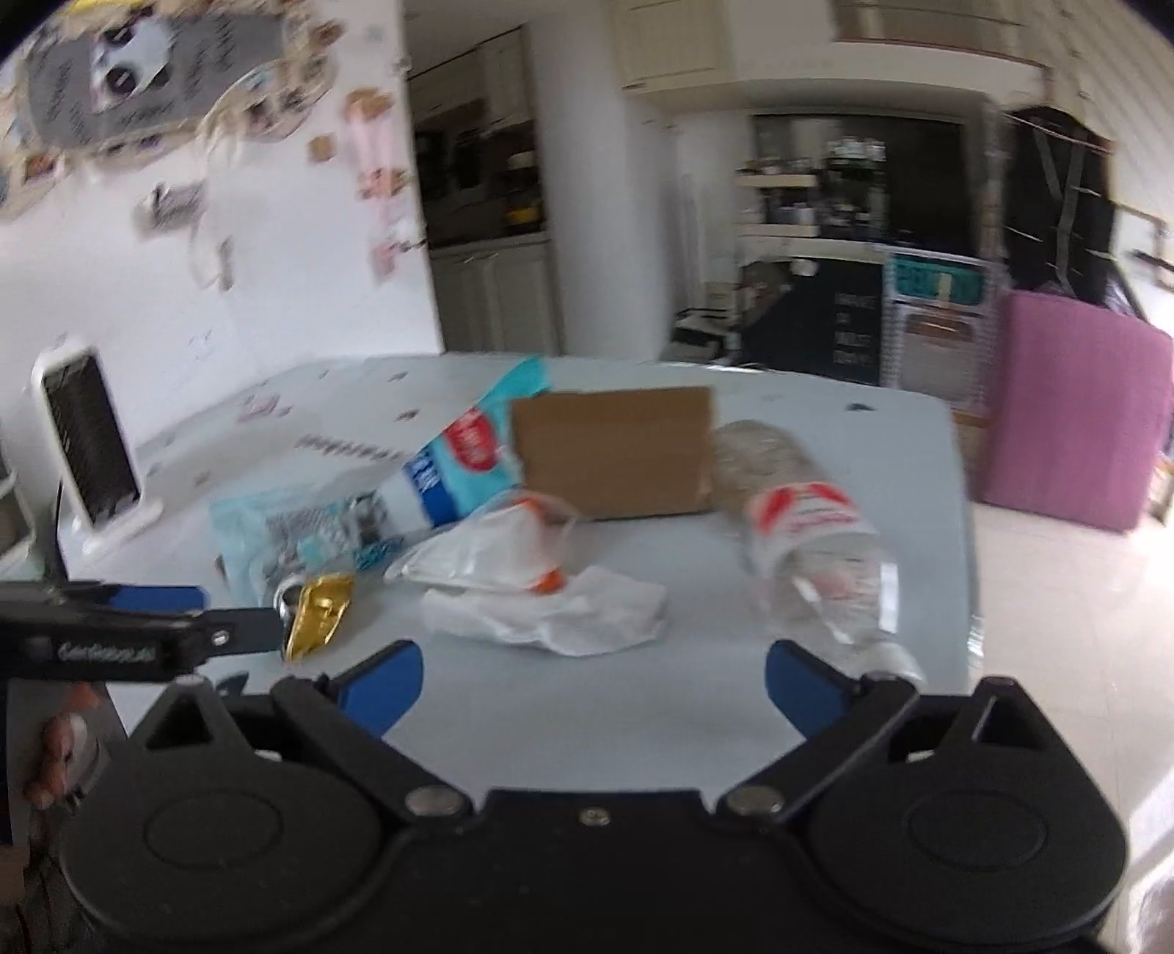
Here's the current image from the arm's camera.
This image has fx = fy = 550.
depth from camera, the brown cardboard box at (609, 452) vs the purple cushion at (1057, 455): closer
Which way the brown cardboard box at (609, 452) moves to reach the purple cushion at (1057, 455), left or right in the image: right.
